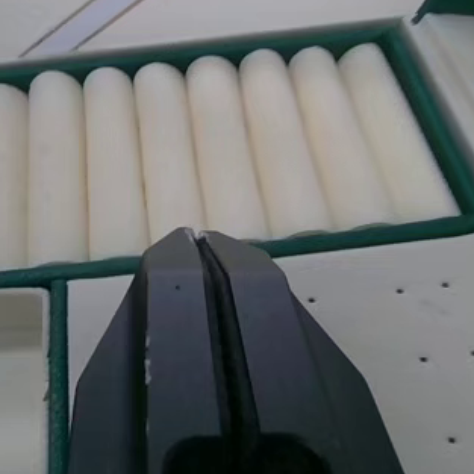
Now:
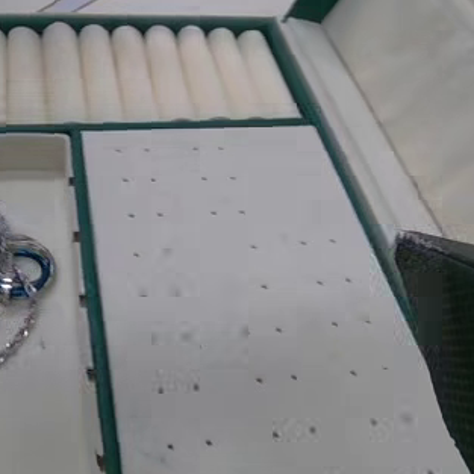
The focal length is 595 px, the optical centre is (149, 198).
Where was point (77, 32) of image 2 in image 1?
[81, 83]
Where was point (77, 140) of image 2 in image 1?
[60, 299]
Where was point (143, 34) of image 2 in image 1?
[183, 74]
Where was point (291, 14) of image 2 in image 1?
[430, 8]
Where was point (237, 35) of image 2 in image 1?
[338, 59]
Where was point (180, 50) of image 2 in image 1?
[244, 99]
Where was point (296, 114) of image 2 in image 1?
[449, 209]
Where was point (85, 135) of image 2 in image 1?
[73, 289]
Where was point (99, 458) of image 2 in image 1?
out of view
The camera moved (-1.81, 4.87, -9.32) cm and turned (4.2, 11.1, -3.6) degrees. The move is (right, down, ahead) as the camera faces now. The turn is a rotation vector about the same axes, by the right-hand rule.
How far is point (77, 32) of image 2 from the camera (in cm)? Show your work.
In image 1: (81, 83)
Lens distortion: small
Without the rotation = (81, 83) rotated by (-4.2, -11.1, 3.6) degrees = (-32, 116)
Parallax in x = -32 − 77 = -109 px
Pixels from centre = -32 − 149 = -181 px
Depth = (focal length × move right − pixels from centre × move ahead) / parallax = (595 × (-1.81) − (-181) × (-9.32)) / (-109) = (-1076.95 − 1686.92) / (-109) = -2763.87 / (-109) = 25.4 cm
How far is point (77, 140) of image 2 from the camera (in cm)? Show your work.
In image 1: (60, 299)
Lens distortion: small
Without the rotation = (60, 299) rotated by (-4.2, -11.1, 3.6) degrees = (-74, 341)
Parallax in y = 341 − 140 = 201 px
Pixels from centre = 341 − 198 = 143 px
Depth = (focal length × move down − pixels from centre × move ahead) / parallax = (595 × 4.87 − 143 × (-9.32)) / 201 = (2897.65 − (-1332.76)) / 201 = 4230.41 / 201 = 21.0 cm
